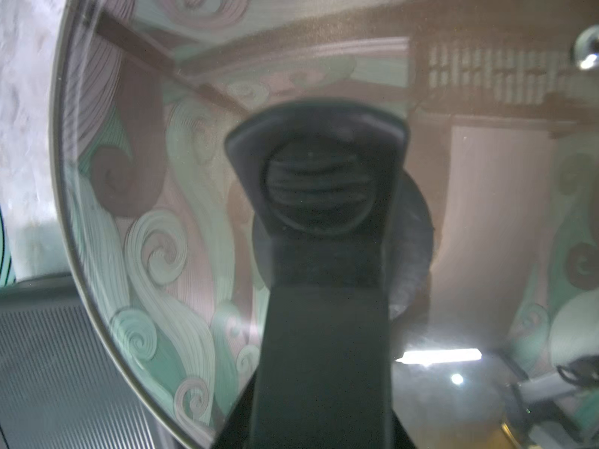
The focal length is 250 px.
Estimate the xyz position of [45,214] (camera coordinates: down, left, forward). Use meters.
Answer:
(-0.010, 0.274, 0.289)

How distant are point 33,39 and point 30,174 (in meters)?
0.124

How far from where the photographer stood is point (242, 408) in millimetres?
71

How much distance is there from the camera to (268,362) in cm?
6.6

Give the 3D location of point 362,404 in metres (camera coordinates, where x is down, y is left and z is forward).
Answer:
(0.042, -0.016, 0.061)

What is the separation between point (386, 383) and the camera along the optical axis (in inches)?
2.46

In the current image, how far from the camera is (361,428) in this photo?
5.9cm

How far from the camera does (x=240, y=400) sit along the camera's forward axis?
0.074 metres

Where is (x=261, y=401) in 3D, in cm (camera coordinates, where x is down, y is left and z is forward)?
(4.1, 0.9, 6.3)

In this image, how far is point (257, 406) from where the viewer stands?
0.205 feet

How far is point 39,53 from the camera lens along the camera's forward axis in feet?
0.833

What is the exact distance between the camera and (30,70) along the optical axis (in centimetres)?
26.1

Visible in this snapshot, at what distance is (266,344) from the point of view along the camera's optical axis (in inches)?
2.69
